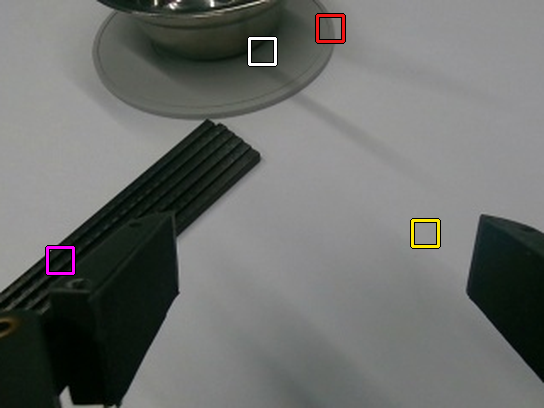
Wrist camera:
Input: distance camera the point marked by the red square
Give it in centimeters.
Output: 25.0 centimeters
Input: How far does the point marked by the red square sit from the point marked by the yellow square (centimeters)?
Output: 16.1 centimeters
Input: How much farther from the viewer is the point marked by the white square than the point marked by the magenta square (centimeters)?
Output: 7.2 centimeters
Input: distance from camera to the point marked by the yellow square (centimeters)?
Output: 16.5 centimeters
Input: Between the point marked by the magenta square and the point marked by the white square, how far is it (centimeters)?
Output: 16.5 centimeters
